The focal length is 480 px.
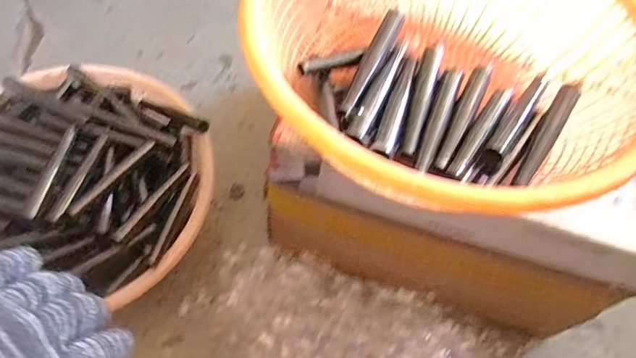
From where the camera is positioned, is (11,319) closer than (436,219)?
Yes

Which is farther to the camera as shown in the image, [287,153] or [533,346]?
[533,346]

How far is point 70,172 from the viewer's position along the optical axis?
0.63 meters

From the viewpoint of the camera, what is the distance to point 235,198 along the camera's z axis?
0.81 meters

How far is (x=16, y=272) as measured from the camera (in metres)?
0.27

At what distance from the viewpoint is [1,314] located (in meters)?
0.23

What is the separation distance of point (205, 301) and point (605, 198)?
1.769 feet

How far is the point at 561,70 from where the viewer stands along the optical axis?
0.56 m

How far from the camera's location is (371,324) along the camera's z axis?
64.4 centimetres

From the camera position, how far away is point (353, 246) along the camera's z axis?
78.5cm

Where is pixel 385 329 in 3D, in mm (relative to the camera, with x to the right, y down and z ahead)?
(90, 201, 637)

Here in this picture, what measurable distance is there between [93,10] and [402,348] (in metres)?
0.89

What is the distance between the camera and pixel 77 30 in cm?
96.3

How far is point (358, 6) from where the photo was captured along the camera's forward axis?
0.61 m

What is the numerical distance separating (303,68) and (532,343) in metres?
0.53

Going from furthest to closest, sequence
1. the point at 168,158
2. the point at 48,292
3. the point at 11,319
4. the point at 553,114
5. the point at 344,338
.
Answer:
the point at 168,158 > the point at 344,338 > the point at 553,114 > the point at 48,292 > the point at 11,319

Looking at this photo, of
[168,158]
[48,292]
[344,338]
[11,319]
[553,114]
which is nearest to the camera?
[11,319]

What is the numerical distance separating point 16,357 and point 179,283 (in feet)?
1.70

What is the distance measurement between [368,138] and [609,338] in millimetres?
527

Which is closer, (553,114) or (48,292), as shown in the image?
(48,292)

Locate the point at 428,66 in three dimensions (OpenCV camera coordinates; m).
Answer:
(0.123, -0.126, 0.532)

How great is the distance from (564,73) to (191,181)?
501 millimetres

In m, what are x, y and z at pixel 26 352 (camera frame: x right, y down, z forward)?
(-0.139, 0.082, 0.227)
